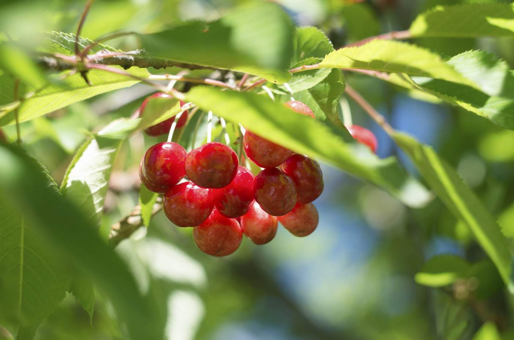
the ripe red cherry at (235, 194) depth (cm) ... 31
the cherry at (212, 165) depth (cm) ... 29
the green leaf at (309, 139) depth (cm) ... 24
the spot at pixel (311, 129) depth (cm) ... 24
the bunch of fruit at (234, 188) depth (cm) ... 31
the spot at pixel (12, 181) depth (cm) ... 22
